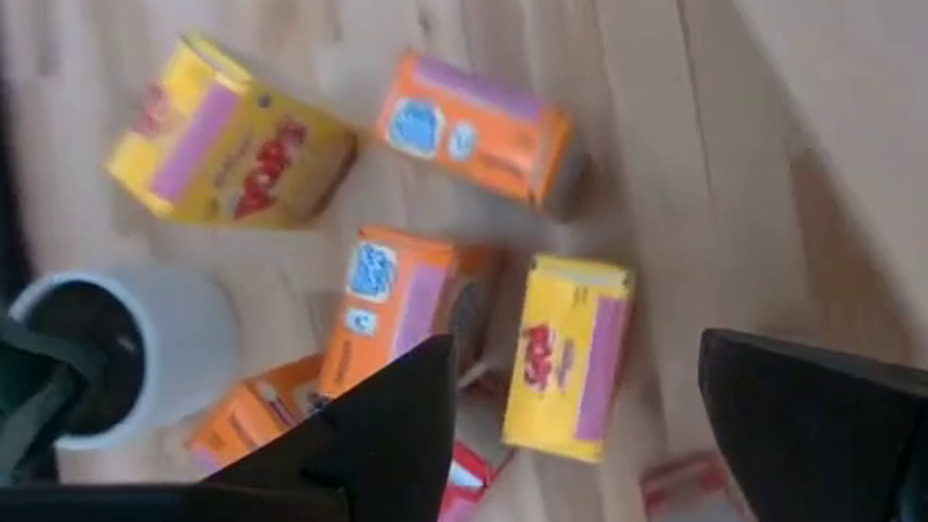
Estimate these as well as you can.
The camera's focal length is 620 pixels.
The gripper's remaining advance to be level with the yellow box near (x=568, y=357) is 11 centimetres.
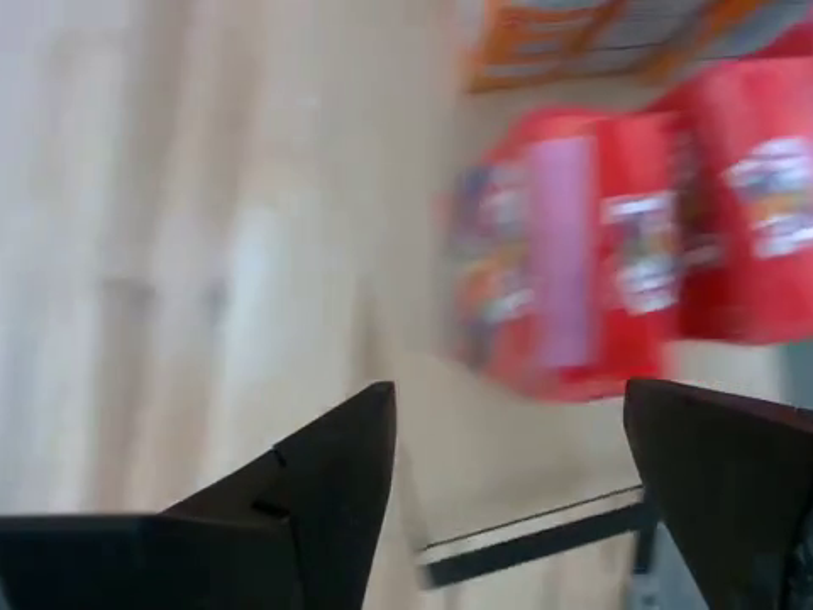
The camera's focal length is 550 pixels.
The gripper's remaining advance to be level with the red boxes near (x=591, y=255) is 4 centimetres.
